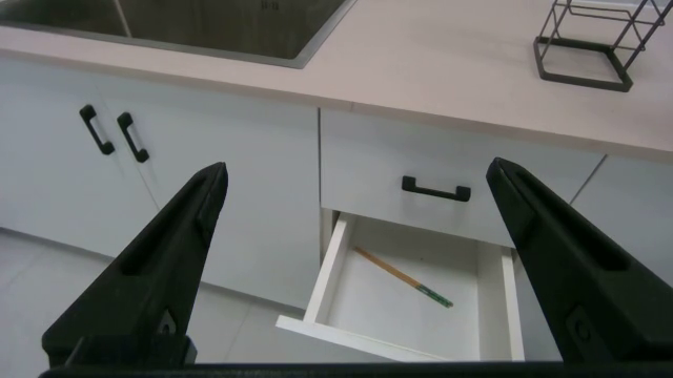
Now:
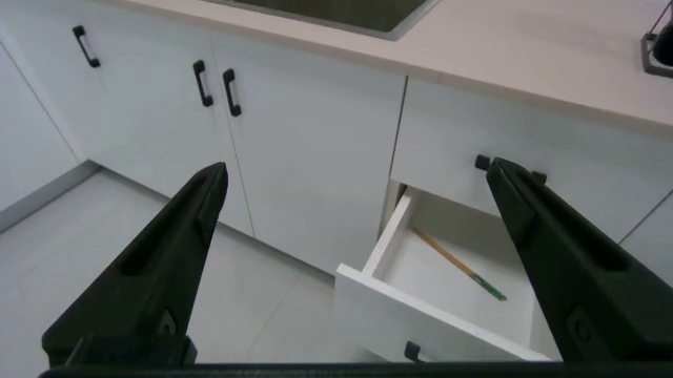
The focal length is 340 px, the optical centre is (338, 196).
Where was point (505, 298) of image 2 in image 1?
[451, 305]
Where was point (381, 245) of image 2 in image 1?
[321, 281]
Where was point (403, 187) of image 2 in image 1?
[336, 213]
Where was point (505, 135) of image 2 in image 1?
[424, 156]
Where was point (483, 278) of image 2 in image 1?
[429, 288]
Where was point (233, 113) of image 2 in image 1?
[140, 159]
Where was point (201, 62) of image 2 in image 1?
[89, 107]
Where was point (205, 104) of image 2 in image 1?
[105, 152]
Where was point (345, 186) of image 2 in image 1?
[277, 219]
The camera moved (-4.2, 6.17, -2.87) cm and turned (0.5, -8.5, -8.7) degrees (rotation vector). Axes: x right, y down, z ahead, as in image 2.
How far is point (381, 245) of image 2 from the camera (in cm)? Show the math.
Same point in image 1: (321, 281)
Lens distortion: small
Without the rotation = (321, 281) rotated by (-0.5, 8.5, 8.7) degrees = (358, 284)
Parallax in y = 284 - 245 = 39 px
Pixels from centre = 284 - 196 = 88 px
Depth = (focal length * move down - pixels from centre * move ahead) / parallax = (340 * 6.17 - 88 * (-2.87)) / 39 = (2097.8 - (-252.56)) / 39 = 2350.36 / 39 = 60.3 cm
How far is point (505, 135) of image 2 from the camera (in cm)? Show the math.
Same point in image 1: (424, 156)
Lens distortion: small
Without the rotation = (424, 156) rotated by (-0.5, 8.5, 8.7) degrees = (485, 175)
Parallax in y = 175 - 135 = 40 px
Pixels from centre = 175 - 196 = -21 px
Depth = (focal length * move down - pixels from centre * move ahead) / parallax = (340 * 6.17 - (-21) * (-2.87)) / 40 = (2097.8 - 60.27) / 40 = 2037.53 / 40 = 50.9 cm
